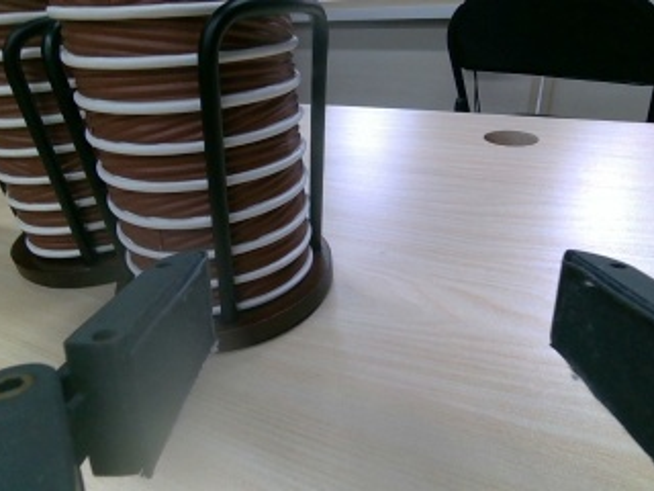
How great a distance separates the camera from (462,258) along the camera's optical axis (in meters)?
0.243

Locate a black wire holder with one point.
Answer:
[262, 154]

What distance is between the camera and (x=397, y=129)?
455mm

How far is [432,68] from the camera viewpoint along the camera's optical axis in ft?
4.934

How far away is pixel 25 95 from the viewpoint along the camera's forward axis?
19.6cm

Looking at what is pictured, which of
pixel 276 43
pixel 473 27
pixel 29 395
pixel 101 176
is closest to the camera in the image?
pixel 29 395

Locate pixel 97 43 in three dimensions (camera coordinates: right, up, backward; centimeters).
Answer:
(-7.3, 6.4, -14.3)

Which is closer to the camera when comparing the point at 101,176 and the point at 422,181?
the point at 101,176

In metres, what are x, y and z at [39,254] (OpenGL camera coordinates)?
(-0.158, -0.005, -0.249)

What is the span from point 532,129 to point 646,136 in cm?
9.9

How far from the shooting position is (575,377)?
0.167 m

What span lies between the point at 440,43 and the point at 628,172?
50.67 inches

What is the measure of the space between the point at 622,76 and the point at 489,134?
59.2 cm

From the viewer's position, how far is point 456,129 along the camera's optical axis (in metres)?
0.447

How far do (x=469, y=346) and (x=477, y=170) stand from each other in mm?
202

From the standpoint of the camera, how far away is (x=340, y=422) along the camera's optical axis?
0.519ft

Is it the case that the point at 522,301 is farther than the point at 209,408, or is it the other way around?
the point at 522,301

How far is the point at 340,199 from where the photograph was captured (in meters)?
0.320
